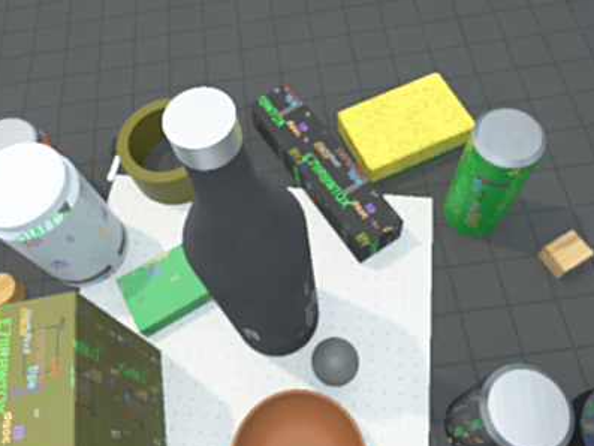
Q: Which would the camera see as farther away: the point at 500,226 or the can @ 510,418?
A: The point at 500,226
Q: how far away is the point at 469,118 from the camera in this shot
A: Around 21 inches
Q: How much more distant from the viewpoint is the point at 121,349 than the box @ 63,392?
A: Around 3 inches
